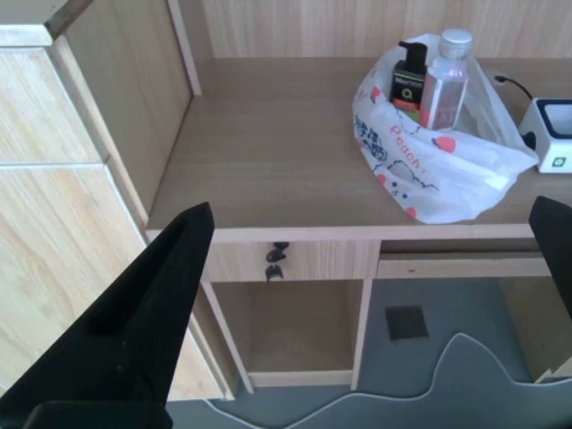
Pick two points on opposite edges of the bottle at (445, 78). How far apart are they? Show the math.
True size ≈ 4.8 cm
Opposite edges: (427, 75), (466, 83)
Apparent size = √((466 − 427)² + (83 − 75)²) = 40 px
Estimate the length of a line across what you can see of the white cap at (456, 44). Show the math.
True size ≈ 3.7 cm
Opposite edges: (439, 44), (471, 44)
Apparent size = 471 − 439 = 32 px
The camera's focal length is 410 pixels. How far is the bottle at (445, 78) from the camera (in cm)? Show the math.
Depth = focal length × true size ÷ apparent size = 410 × 4.8 ÷ 40 = 49.2 cm
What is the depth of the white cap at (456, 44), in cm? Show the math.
Depth = focal length × true size ÷ apparent size = 410 × 3.7 ÷ 32 = 47.4 cm
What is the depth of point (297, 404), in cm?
100.7
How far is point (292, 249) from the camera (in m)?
0.560
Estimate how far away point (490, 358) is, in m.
1.094
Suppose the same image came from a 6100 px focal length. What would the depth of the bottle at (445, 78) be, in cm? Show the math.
Depth = focal length × true size ÷ apparent size = 6100 × 4.8 ÷ 40 = 732.0 cm
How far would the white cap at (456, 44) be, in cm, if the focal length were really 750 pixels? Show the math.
Depth = focal length × true size ÷ apparent size = 750 × 3.7 ÷ 32 = 86.7 cm
